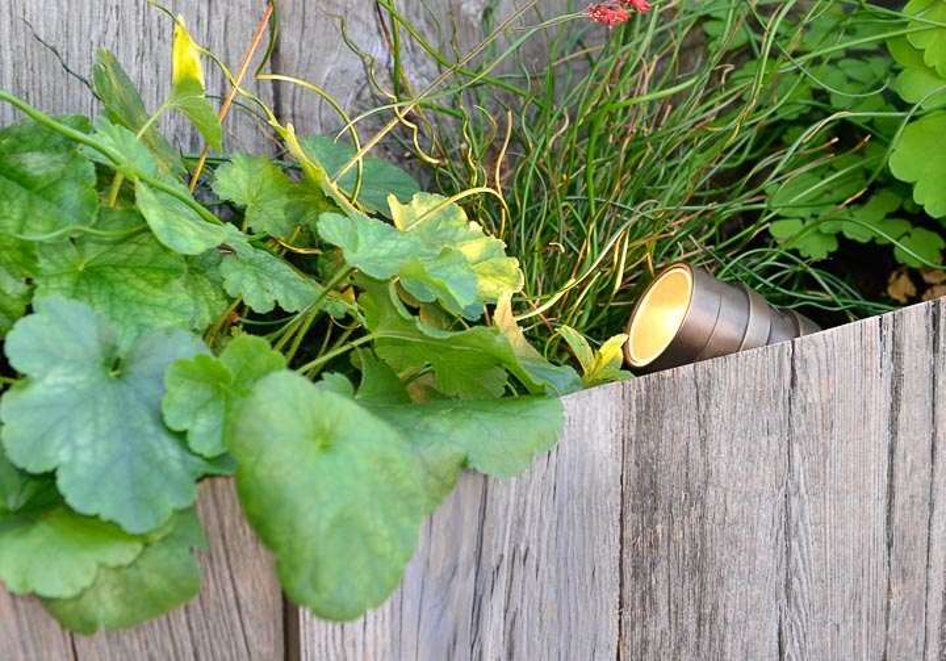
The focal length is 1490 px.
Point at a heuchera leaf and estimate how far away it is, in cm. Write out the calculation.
Location: (327, 493)
Endpoints: (275, 372), (377, 603)
Size in pixels = sqrt((377 - 275)^2 + (603 - 372)^2) = 253 px
Actual size: about 9.7 cm
Distance from the camera = focal length * actual size / size in pixels = 1490 * 9.7 / 253 = 57.1 cm
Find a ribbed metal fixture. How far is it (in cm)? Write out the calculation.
Location: (703, 321)
Endpoints: (627, 326), (808, 318)
Size in pixels = sqrt((808 - 627)^2 + (326 - 318)^2) = 181 px
Actual size: about 10.2 cm
Distance from the camera = focal length * actual size / size in pixels = 1490 * 10.2 / 181 = 84.0 cm
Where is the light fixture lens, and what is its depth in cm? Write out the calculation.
Location: (658, 316)
Endpoints: (632, 365), (685, 267)
Size in pixels = sqrt((685 - 632)^2 + (365 - 267)^2) = 111 px
Actual size: about 6.3 cm
Distance from the camera = focal length * actual size / size in pixels = 1490 * 6.3 / 111 = 84.6 cm
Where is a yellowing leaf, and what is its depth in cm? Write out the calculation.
Location: (185, 57)
Endpoints: (179, 15), (201, 88)
Size in pixels = sqrt((201 - 179)^2 + (88 - 15)^2) = 76 px
Actual size: about 3.5 cm
Distance from the camera = focal length * actual size / size in pixels = 1490 * 3.5 / 76 = 68.6 cm
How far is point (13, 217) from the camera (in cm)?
63.1
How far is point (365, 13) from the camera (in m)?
0.922
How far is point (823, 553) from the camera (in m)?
0.834
